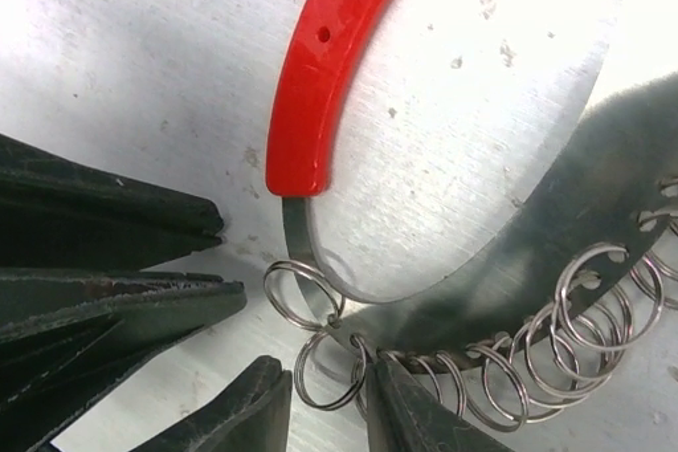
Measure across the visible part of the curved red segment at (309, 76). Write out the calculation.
Real size ≈ 1.7 cm
Endpoints: (284, 67), (347, 90)
Size in pixels = √((347 - 284)² + (90 - 67)²) = 67 px
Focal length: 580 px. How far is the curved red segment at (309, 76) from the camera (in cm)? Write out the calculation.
Depth = focal length × real size / size in pixels = 580 × 1.7 / 67 = 14.7 cm
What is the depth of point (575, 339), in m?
0.13
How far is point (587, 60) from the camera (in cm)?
11.5
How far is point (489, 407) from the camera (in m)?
0.14
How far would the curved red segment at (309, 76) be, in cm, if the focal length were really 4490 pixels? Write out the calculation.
Depth = focal length × real size / size in pixels = 4490 × 1.7 / 67 = 113.9 cm
